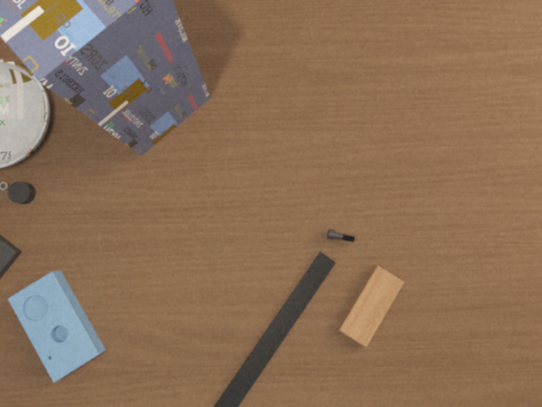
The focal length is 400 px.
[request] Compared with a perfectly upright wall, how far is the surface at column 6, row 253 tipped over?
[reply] ~90°
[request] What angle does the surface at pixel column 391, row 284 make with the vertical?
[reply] ~90°
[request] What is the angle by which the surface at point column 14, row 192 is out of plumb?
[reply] ~90°
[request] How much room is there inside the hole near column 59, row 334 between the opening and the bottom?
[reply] ~1.0 centimetres
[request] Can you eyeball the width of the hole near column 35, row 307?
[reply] ~3.0 centimetres
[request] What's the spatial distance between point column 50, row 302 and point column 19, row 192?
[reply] ~14.0 centimetres
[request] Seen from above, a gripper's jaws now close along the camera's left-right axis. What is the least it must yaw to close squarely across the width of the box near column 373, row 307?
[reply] ~30°
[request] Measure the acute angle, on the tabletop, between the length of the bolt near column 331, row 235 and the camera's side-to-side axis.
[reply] ~13°
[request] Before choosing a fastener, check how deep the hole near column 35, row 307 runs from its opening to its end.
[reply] ~0.4 centimetres
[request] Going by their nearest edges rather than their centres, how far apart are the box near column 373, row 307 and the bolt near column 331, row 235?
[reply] ~3.9 centimetres
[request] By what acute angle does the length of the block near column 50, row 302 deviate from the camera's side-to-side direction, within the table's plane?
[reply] ~58°
